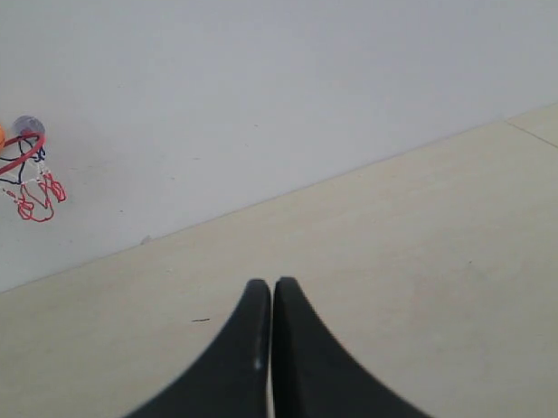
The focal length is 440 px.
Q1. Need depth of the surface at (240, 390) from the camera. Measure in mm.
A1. ~69 millimeters.

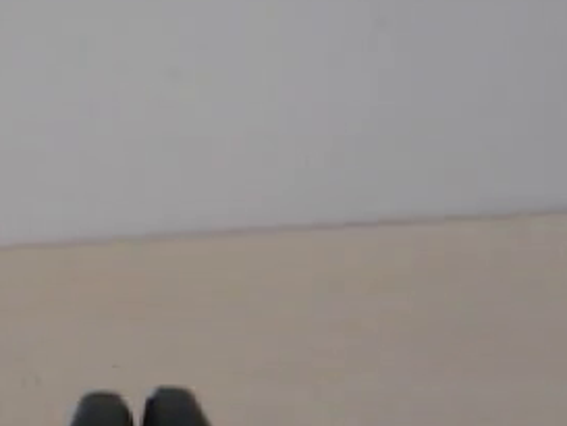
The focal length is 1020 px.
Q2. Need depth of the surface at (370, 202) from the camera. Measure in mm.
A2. ~568 millimeters.

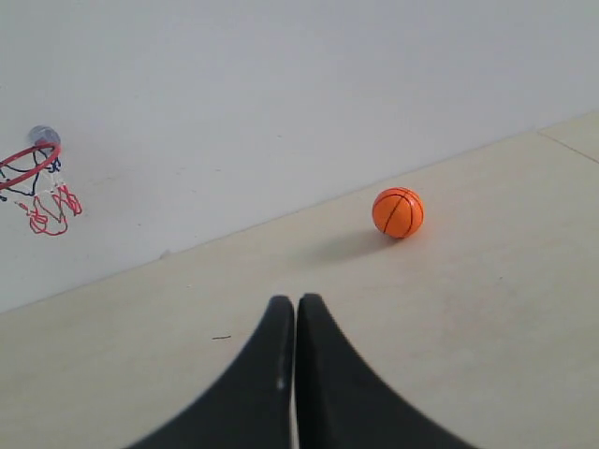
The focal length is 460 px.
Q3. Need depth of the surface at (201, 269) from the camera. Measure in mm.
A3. ~660 millimeters.

